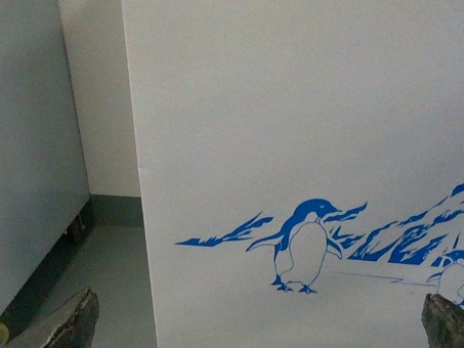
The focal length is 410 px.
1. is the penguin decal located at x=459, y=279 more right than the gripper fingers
yes
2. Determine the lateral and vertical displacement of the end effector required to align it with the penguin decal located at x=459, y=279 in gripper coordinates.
It's 24.3cm right and 20.2cm down.
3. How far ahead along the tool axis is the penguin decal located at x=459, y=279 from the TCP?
Around 26.4cm forward.
